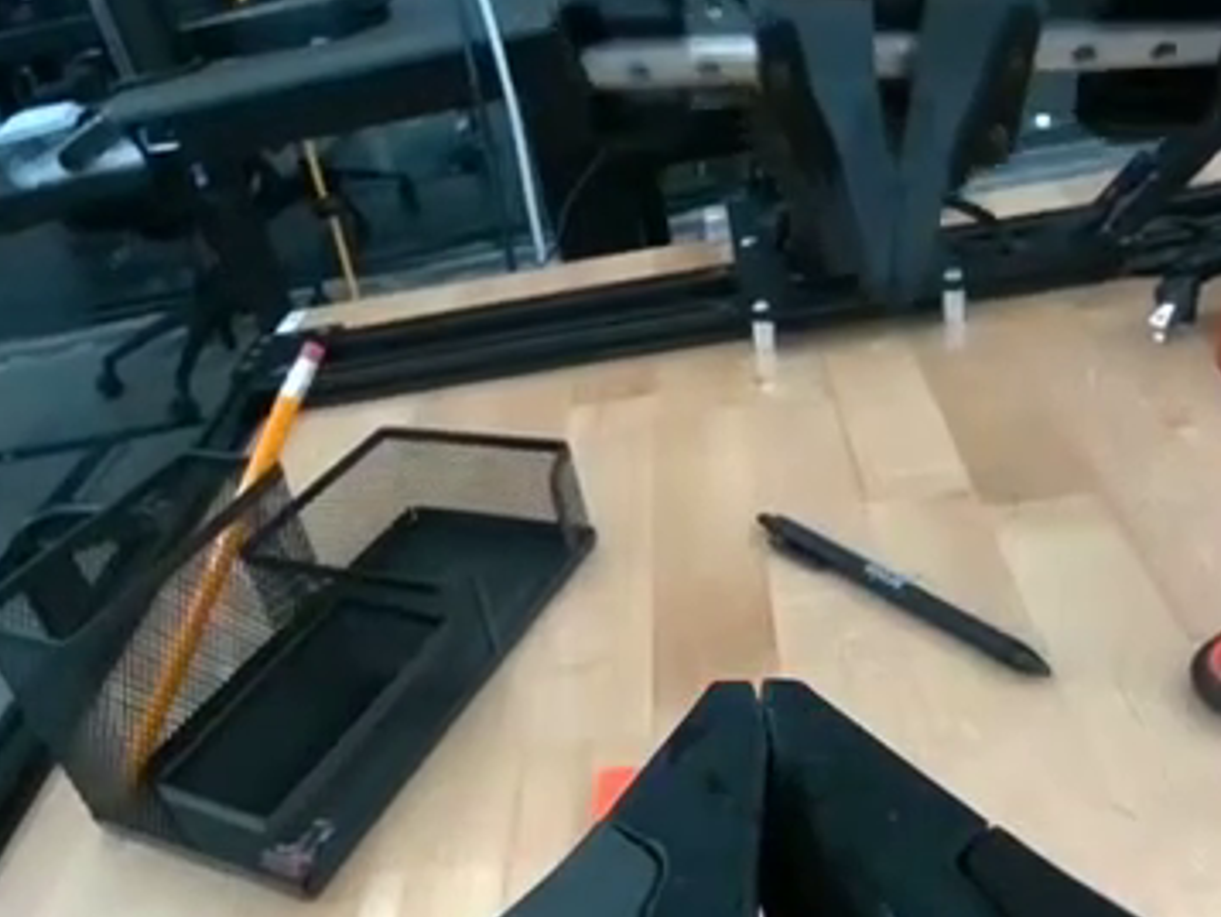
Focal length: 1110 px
Input: I'd like to know the width of the organizer. Use millimetres. Leave out the unit.
Output: 141
Input: The orange pencil @ column 289, row 402 — depth (millimetres)? Leave out the unit.
Output: 391
Input: Now find how far the organizer @ column 343, row 597 is from the black pen @ column 798, row 538. Use millimetres. Leave out the unit.
Output: 184
